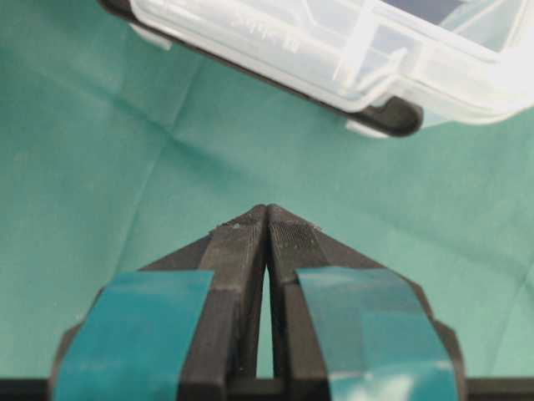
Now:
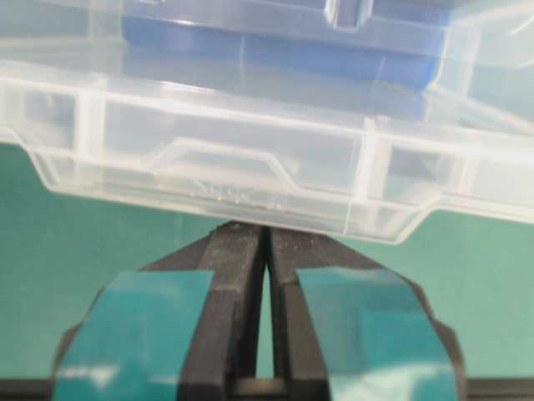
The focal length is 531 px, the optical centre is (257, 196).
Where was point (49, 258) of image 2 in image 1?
[15, 182]
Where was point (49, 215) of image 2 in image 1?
[30, 142]
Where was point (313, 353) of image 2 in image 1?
on the gripper
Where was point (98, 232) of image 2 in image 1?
[70, 169]
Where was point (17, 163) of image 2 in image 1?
[18, 88]
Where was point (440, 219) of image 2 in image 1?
[370, 228]
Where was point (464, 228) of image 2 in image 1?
[388, 240]
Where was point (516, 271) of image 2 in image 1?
[424, 289]
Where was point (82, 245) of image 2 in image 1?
[51, 177]
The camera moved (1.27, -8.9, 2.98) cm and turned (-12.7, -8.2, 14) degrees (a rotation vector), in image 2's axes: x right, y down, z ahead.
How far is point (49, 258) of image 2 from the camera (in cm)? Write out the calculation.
In image 1: (15, 182)
Lens distortion: small
Without the rotation = (15, 182) rotated by (12.7, 8.2, -14) degrees = (87, 115)
Parallax in y = 115 - 258 = -143 px
Pixels from centre = 115 - 196 = -81 px
Depth = (focal length × move down - pixels from centre × move ahead) / parallax = (531 × (-8.9) - (-81) × 2.98) / (-143) = (-4725.9 - (-241.38)) / (-143) = -4484.52 / (-143) = 31.4 cm
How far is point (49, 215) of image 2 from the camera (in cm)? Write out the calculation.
In image 1: (30, 142)
Lens distortion: small
Without the rotation = (30, 142) rotated by (12.7, 8.2, -14) degrees = (88, 73)
Parallax in y = 73 - 215 = -142 px
Pixels from centre = 73 - 196 = -123 px
Depth = (focal length × move down - pixels from centre × move ahead) / parallax = (531 × (-8.9) - (-123) × 2.98) / (-142) = (-4725.9 - (-366.54)) / (-142) = -4359.36 / (-142) = 30.7 cm
